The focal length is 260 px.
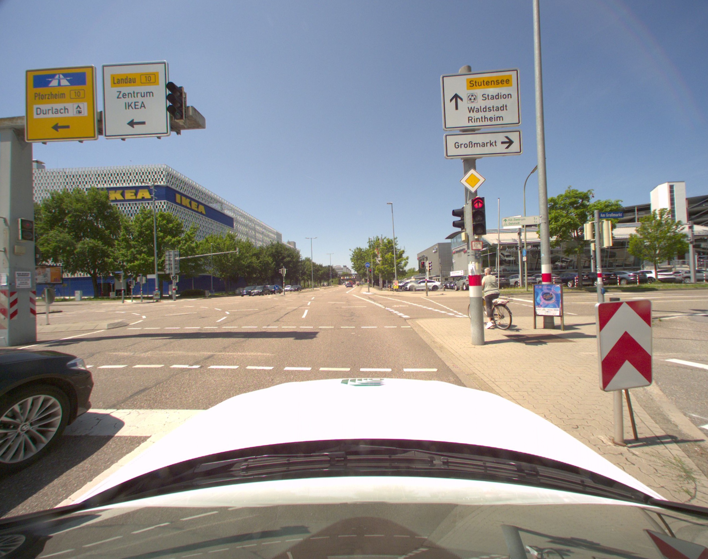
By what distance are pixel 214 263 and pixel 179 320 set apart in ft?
156

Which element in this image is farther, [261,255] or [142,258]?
[261,255]

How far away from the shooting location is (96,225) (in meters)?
44.5

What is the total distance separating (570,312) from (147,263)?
51.6 metres

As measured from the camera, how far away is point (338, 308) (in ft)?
47.3

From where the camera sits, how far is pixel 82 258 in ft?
134

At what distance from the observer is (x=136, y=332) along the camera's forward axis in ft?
27.5

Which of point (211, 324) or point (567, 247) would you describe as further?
point (567, 247)

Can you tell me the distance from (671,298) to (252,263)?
6080 cm

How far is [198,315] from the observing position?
13.1 metres

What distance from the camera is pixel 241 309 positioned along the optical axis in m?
15.2

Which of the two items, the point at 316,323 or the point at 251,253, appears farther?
the point at 251,253

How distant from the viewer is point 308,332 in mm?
7635

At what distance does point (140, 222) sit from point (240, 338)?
51637 mm

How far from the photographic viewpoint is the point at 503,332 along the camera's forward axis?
7083 mm

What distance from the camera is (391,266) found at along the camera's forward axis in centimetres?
3430

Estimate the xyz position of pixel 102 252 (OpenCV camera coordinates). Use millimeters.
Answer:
(-41439, -3986, 42764)

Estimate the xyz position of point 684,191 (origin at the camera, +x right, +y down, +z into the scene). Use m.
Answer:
(90.98, -23.86, 74.03)

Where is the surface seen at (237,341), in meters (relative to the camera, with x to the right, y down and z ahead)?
(-3.06, 1.58, 6.68)

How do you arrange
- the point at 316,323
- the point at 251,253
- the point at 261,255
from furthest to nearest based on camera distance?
the point at 261,255 → the point at 251,253 → the point at 316,323

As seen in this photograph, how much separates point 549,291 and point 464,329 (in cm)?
1706

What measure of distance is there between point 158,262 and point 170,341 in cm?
4438

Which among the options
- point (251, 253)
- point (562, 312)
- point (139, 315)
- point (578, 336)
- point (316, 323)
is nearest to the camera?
point (578, 336)
